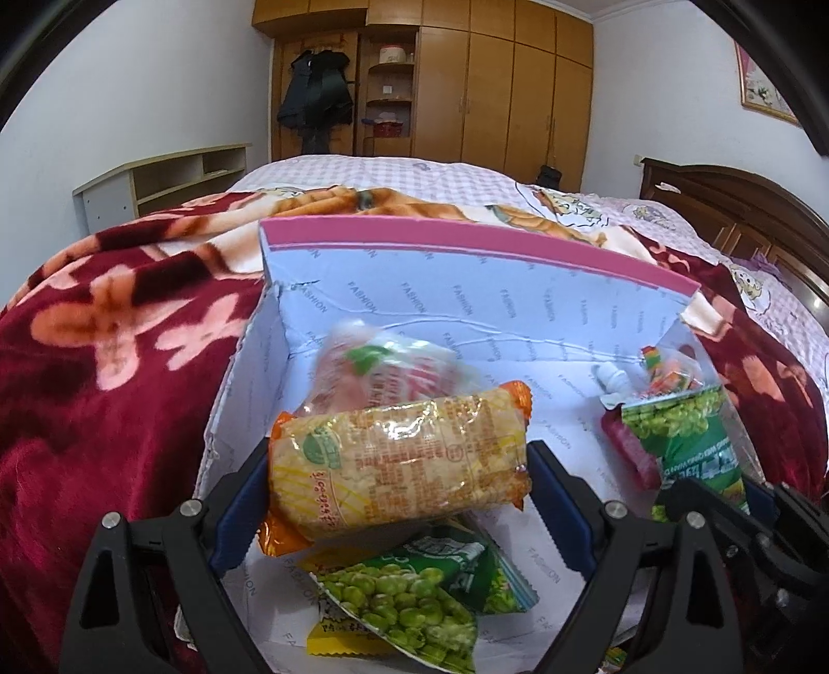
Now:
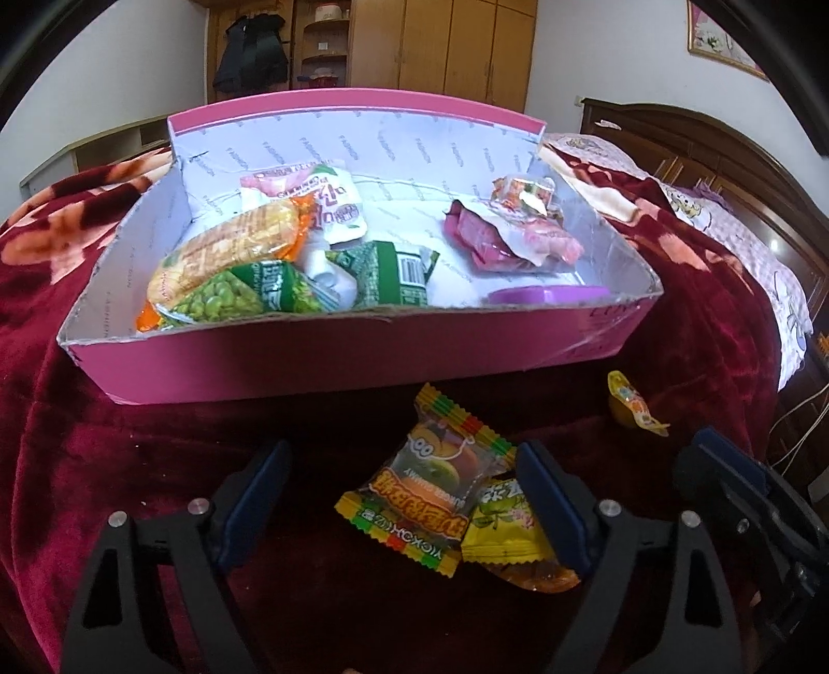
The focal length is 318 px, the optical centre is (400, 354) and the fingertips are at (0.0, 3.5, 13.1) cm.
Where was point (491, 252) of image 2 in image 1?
[654, 478]
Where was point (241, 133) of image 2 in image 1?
[368, 265]
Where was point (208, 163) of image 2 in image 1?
[317, 295]
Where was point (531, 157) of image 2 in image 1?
[676, 318]
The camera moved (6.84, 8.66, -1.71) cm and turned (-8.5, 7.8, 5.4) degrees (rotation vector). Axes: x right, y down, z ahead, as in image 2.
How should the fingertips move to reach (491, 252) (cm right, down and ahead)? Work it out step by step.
Same point in image 1: (654, 478)
Lens distortion: too large to triangulate
Depth by eye ≈ 15.5 cm
Right of the camera ≈ 4.7 cm
Down from the camera ≈ -5.3 cm
Offset = (right, down, depth) - fingertips = (4.7, -5.3, 15.5) - (0.0, 3.5, 13.1) = (4.7, -8.8, 2.4) cm
Would closing now pinch that exact spot? no
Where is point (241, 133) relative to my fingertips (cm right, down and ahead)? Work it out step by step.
Same point in image 1: (368, 265)
Lens distortion: too large to triangulate
Depth by eye ≈ 15.4 cm
Right of the camera ≈ -10.7 cm
Down from the camera ≈ -14.8 cm
Offset = (right, down, depth) - fingertips = (-10.7, -14.8, 15.4) - (0.0, 3.5, 13.1) = (-10.7, -18.3, 2.3) cm
Would closing now pinch that exact spot? no
